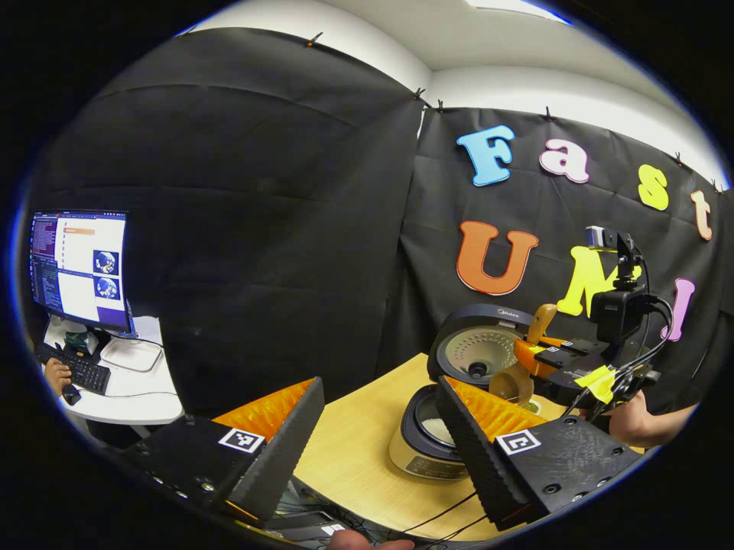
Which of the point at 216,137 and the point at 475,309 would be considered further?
the point at 216,137

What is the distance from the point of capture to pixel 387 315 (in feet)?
3.585

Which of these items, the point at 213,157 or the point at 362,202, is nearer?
the point at 213,157

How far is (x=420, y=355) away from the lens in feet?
2.805

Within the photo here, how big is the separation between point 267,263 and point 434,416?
2.122ft

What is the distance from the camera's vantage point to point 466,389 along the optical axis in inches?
4.64

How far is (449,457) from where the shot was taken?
250 millimetres

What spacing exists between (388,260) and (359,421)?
28.44 inches

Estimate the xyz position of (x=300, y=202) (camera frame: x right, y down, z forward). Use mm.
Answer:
(-211, -255, 708)

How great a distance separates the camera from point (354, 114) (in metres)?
0.716

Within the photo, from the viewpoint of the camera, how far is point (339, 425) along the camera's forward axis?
1.449 ft

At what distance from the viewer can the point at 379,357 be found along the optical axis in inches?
43.56

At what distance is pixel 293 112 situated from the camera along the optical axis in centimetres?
58.0

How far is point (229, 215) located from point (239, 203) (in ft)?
0.155

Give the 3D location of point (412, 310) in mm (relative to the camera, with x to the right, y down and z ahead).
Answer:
(198, 178, 1047)

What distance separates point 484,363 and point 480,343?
0.232 ft

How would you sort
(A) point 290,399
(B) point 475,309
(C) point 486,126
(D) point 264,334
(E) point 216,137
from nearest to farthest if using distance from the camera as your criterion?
(A) point 290,399
(B) point 475,309
(E) point 216,137
(D) point 264,334
(C) point 486,126
